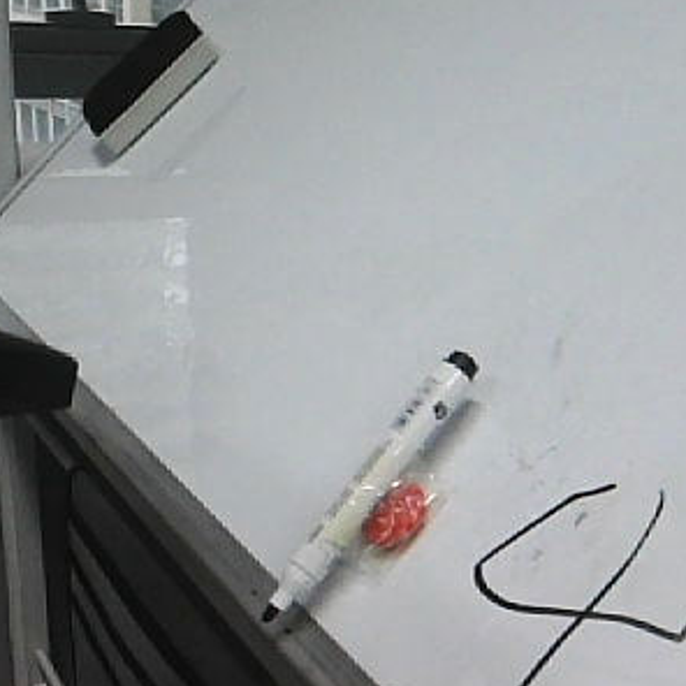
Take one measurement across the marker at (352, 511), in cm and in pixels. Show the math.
True size ~ 13.1 cm
Edge pixels: (271, 620), (469, 357)
Size in pixels = sqrt((469 - 271)**2 + (620 - 357)**2) = 329 px
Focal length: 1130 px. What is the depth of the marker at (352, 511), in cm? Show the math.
Depth = focal length * true size / size in pixels = 1130 * 13.1 / 329 = 45.0 cm
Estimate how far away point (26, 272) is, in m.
0.827
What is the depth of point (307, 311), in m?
0.572
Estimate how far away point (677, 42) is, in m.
0.502
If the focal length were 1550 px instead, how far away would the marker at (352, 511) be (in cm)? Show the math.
Depth = focal length * true size / size in pixels = 1550 * 13.1 / 329 = 61.7 cm
